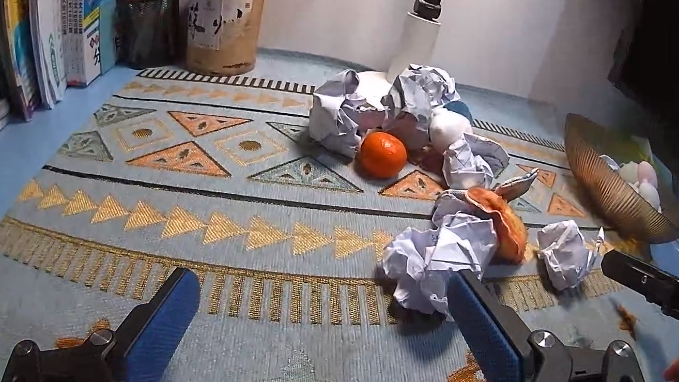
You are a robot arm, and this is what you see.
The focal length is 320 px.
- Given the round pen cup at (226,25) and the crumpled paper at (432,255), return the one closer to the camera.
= crumpled paper
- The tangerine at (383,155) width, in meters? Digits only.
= 0.040
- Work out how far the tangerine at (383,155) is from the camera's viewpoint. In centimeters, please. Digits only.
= 24.6
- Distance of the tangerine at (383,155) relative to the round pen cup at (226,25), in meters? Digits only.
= 0.240
